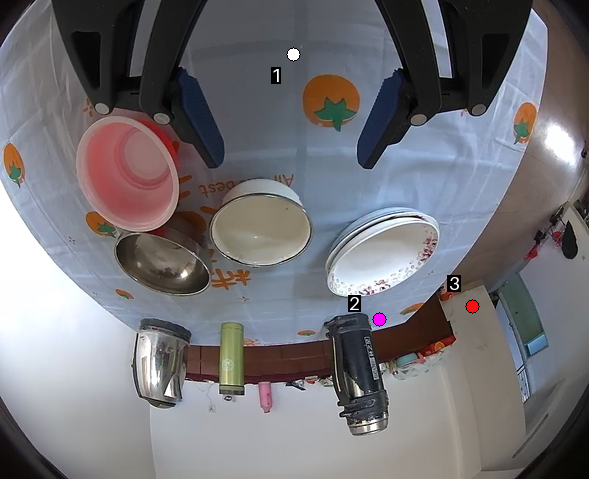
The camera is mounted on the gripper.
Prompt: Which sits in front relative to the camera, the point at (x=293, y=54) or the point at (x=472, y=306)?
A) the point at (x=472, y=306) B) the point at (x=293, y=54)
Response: B

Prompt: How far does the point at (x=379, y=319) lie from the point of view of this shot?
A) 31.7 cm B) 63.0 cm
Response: B

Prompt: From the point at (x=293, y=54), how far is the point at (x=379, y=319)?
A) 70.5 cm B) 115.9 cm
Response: A

